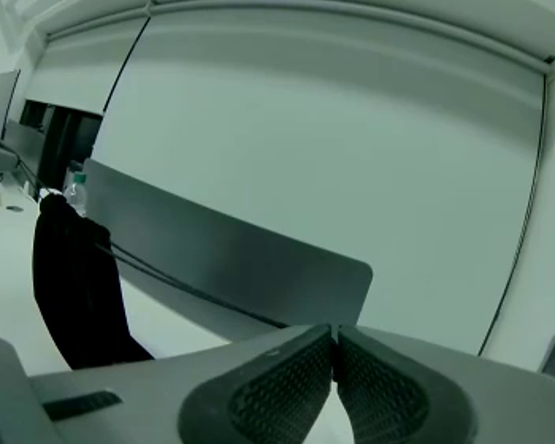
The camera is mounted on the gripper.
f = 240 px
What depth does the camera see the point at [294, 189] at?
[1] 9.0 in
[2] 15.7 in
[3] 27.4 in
3
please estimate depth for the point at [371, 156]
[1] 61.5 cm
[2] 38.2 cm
1
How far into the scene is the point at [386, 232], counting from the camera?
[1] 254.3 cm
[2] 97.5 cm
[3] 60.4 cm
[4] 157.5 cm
3
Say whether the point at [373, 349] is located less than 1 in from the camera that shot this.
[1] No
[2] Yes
1
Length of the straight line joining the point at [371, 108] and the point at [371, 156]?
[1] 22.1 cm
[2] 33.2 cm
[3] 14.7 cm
3
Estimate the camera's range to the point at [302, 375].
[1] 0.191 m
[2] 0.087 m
2
